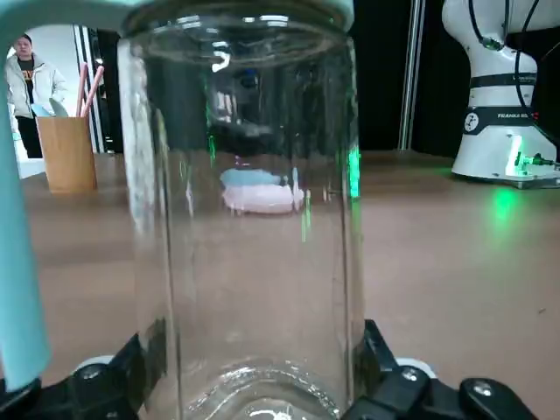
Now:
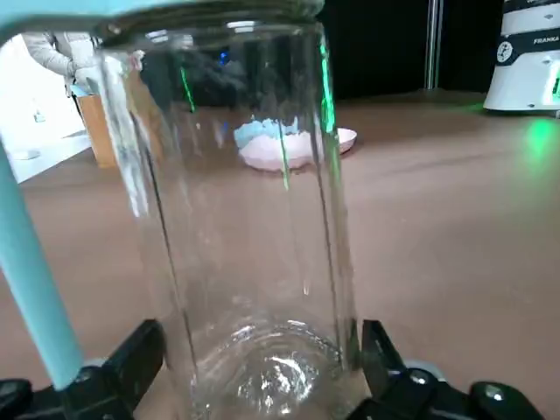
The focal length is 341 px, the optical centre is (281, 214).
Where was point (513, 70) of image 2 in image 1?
[479, 140]
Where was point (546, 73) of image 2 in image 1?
[509, 145]
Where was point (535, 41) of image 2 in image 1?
[499, 115]
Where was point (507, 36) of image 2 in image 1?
[473, 108]
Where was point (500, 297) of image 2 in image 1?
hidden
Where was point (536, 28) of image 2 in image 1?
[500, 104]
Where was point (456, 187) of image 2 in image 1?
[422, 249]
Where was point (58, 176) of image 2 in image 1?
hidden
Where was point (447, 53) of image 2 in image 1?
[420, 118]
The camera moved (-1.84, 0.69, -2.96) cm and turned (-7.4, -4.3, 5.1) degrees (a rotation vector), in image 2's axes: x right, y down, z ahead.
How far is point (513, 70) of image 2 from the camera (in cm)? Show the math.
Match in image 1: (479, 140)
Lens distortion: small
With the camera's turn undone = (479, 140) rotated by (7.4, 4.3, -5.1) degrees = (514, 67)
Parallax in y = 67 − 70 = -3 px, too small to triangulate
Depth ≈ 64.5 cm
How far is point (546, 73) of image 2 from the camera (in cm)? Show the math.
Match in image 1: (509, 145)
Lens distortion: small
With the camera's turn undone = (509, 145) rotated by (7.4, 4.3, -5.1) degrees = (549, 69)
Parallax in y = 69 − 73 = -4 px, too small to triangulate
Depth ≈ 61.9 cm
